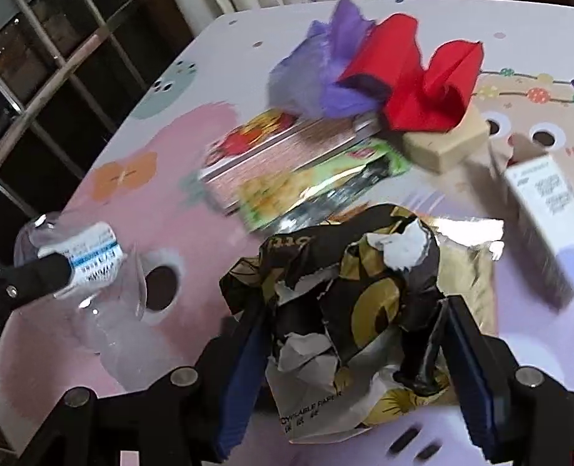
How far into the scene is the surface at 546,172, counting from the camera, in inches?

8.2 in

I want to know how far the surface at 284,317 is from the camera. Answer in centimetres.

11.7 cm

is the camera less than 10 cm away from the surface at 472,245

No

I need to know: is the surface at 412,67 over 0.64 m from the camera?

No

